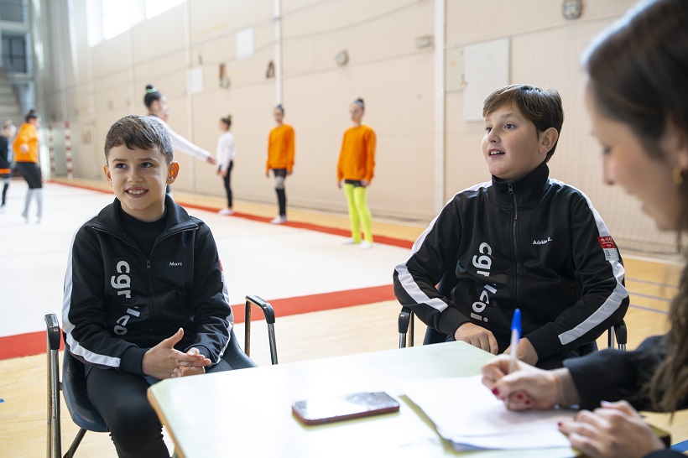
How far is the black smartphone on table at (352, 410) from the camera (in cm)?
100.8
